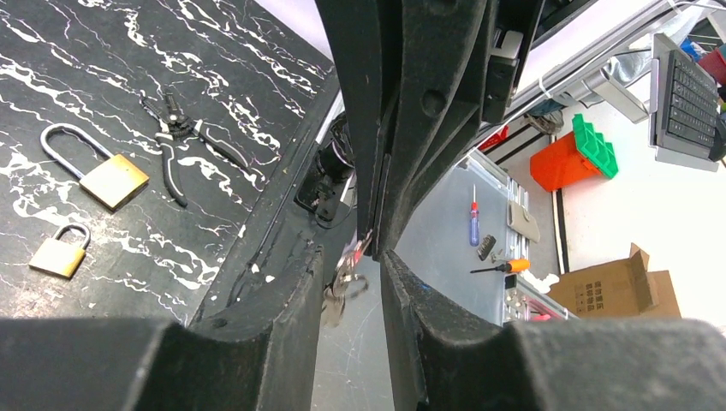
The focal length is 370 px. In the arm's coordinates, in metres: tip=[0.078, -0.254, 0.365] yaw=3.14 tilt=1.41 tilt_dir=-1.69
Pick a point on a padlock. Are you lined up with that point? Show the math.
Padlock: pixel (114, 180)
Going straight down, the gripper lands at: (171, 349)
Offset right in the picture ≈ -0.104 m
Offset up in the picture ≈ 0.177 m
Picture right, in the arm's axes = (cos(yaw), sin(yaw)) = (cos(3.14), sin(3.14)) = (-1.000, 0.002)
Picture up, in the arm's axes = (-sin(yaw), cos(yaw)) = (-0.002, -1.000)
Move = offset right × picture right + offset up × picture up = -0.104 × (-1.000, 0.002) + 0.177 × (-0.002, -1.000) = (0.104, -0.177) m
Target = tip + move = (0.078, -0.254) + (0.104, -0.177) = (0.182, -0.431) m
Length of the move = √(0.104² + (-0.177)²) = 0.205 m
Lined up (within 0.02 m)? 0.205 ≥ 0.02, so no
